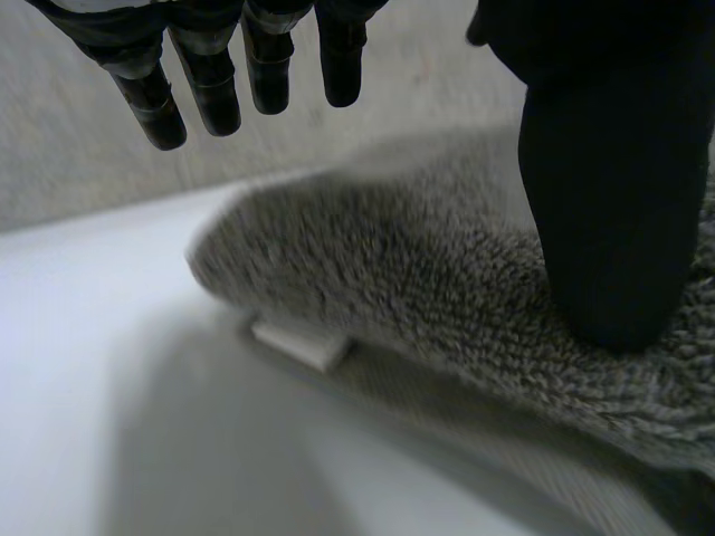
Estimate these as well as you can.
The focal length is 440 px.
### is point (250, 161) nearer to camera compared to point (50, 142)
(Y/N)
N

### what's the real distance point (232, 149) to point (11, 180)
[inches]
Approximately 10.4 inches.

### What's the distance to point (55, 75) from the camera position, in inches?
Depth: 19.8 inches.

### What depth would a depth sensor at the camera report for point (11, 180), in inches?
Point (11, 180) sits about 20.0 inches away.

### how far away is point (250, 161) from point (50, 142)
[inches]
About 9.6 inches, straight-line.

